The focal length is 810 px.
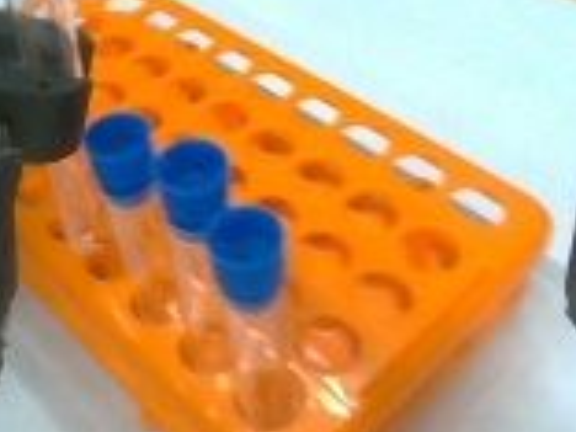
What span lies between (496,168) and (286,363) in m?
0.17

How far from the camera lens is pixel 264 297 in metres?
0.17

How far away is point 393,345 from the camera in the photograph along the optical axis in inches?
8.76

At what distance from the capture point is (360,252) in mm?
244

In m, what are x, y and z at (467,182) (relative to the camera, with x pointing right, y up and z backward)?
(0.056, 0.011, -0.261)

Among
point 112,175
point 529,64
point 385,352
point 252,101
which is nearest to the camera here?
point 112,175

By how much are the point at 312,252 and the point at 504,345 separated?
0.08 m

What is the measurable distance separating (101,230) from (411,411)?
105mm

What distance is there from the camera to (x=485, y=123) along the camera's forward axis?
0.35 metres

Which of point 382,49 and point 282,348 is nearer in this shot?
point 282,348

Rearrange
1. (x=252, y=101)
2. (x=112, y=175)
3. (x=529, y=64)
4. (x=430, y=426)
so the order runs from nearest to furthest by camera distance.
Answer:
(x=112, y=175) < (x=430, y=426) < (x=252, y=101) < (x=529, y=64)

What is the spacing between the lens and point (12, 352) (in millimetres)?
282

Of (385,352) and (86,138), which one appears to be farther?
(385,352)

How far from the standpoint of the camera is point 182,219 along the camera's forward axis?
171mm

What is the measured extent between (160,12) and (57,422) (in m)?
0.17

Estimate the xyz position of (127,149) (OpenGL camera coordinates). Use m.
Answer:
(-0.037, 0.015, -0.180)

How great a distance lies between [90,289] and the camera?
0.24 meters

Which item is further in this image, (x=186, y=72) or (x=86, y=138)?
(x=186, y=72)

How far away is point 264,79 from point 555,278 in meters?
0.14

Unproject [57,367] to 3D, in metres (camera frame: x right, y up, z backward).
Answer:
(-0.080, -0.052, -0.277)

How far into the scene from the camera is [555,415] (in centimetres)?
26.1

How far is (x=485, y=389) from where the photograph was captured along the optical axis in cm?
26.8

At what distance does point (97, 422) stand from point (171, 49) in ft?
0.47
